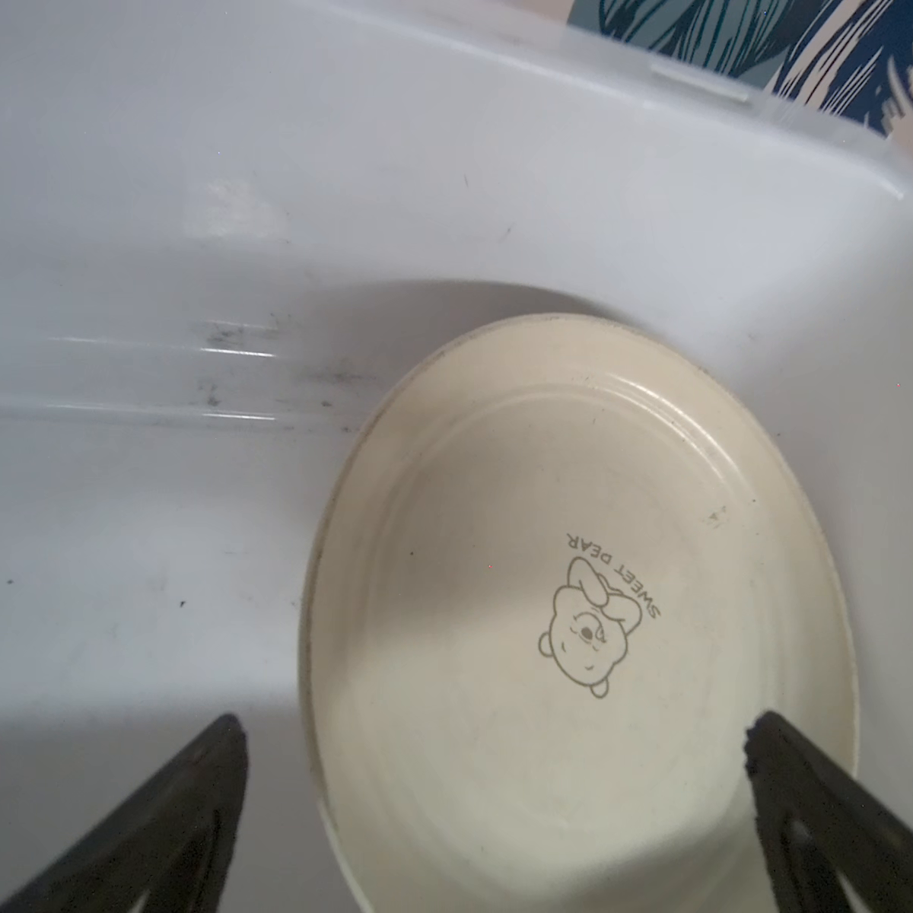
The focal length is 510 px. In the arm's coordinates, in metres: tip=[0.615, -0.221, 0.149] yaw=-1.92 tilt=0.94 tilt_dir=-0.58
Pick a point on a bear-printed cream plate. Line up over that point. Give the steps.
Bear-printed cream plate: at (571, 581)
Where the gripper would land: (425, 728)
Gap right in the image: about 0.050 m
Gap up in the image: about 0.043 m
Image right, in the arm's axes = (cos(yaw), sin(yaw)) = (cos(-1.92), sin(-1.92)) = (-0.342, -0.940)
Image up, in the arm's axes = (-sin(yaw), cos(yaw)) = (0.940, -0.342)
Move = gap right * image right + gap up * image up = 0.050 * (-0.342, -0.940) + 0.043 * (0.940, -0.342) = (0.023, -0.062) m
Goal = tip + move = (0.615, -0.221) + (0.023, -0.062) = (0.638, -0.283) m
Distance to move = sqrt(0.023^2 + (-0.062)^2) = 0.066 m
Already lined up (within 0.02 m)? 0.066 >= 0.02, so no
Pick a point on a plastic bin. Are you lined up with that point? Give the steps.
Plastic bin: at (135, 226)
Where the gripper would land: (425, 728)
Gap right in the image: about -0.105 m
Gap up in the image: about 0.139 m
Image right, in the arm's axes = (cos(yaw), sin(yaw)) = (cos(-1.92), sin(-1.92)) = (-0.342, -0.940)
Image up, in the arm's axes = (-sin(yaw), cos(yaw)) = (0.940, -0.342)
Move = gap right * image right + gap up * image up = -0.105 * (-0.342, -0.940) + 0.139 * (0.940, -0.342) = (0.167, 0.051) m
Goal = tip + move = (0.615, -0.221) + (0.167, 0.051) = (0.782, -0.170) m
Distance to move = sqrt(0.167^2 + 0.051^2) = 0.175 m
Lined up (within 0.02 m)? 0.175 >= 0.02, so no
